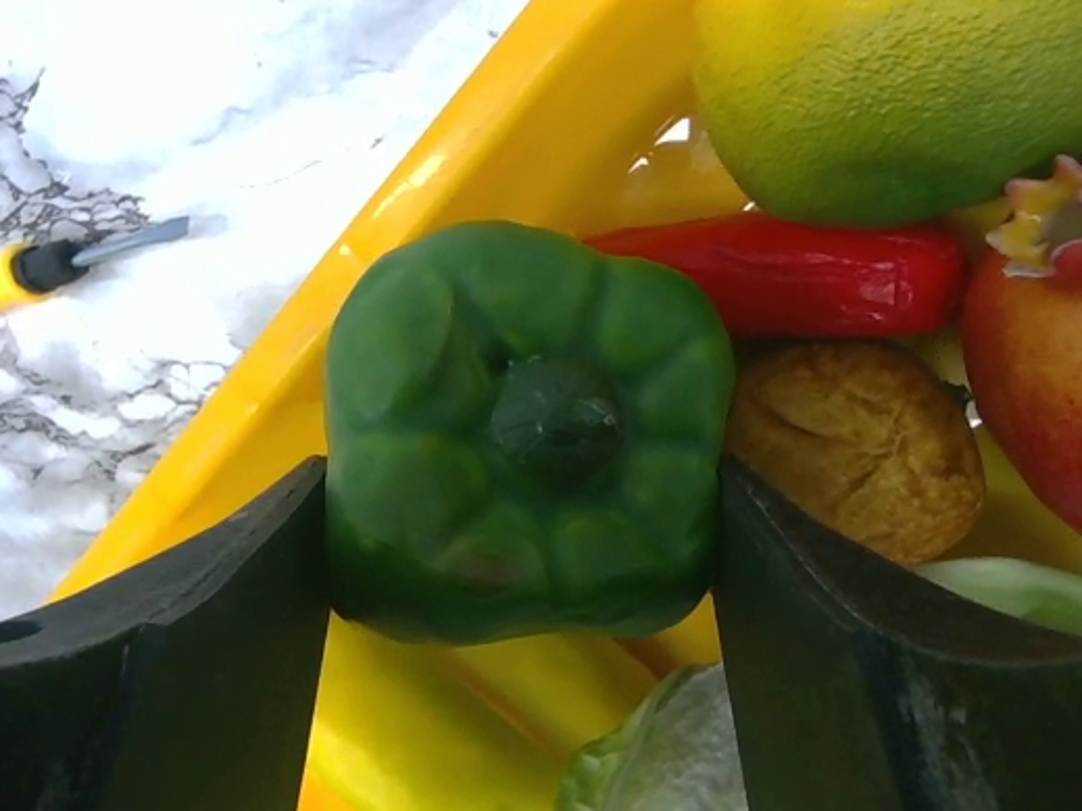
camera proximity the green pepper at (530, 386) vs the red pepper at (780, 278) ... The green pepper.
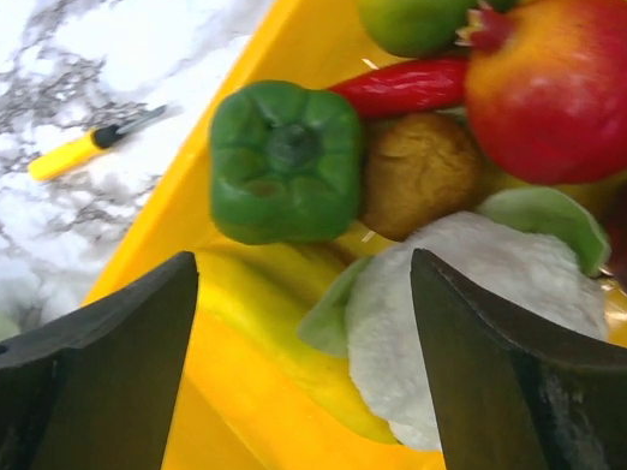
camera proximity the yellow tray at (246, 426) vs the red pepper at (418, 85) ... The red pepper.
